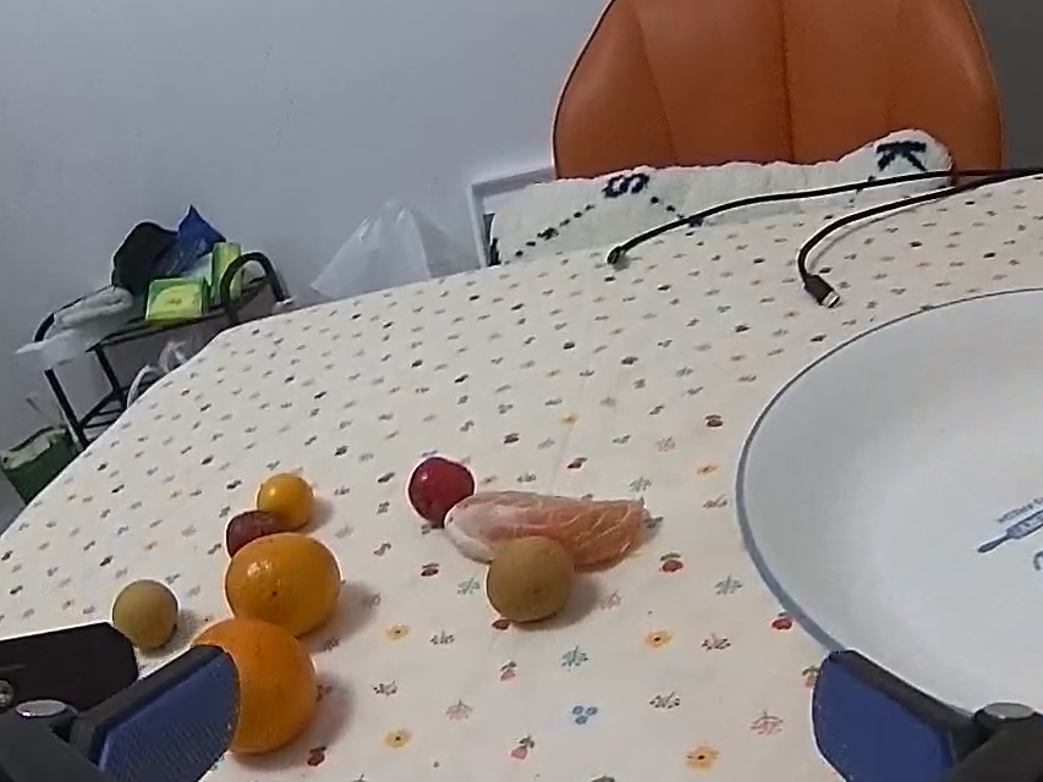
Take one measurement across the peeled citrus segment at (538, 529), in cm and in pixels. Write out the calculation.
Physical span ~ 7.0 cm
Endpoints: (444, 523), (641, 536)
Apparent span = sqrt((641 - 444)**2 + (536 - 523)**2) = 197 px
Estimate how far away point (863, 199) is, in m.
0.534
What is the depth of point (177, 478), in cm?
45.5
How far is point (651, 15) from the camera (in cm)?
90.7
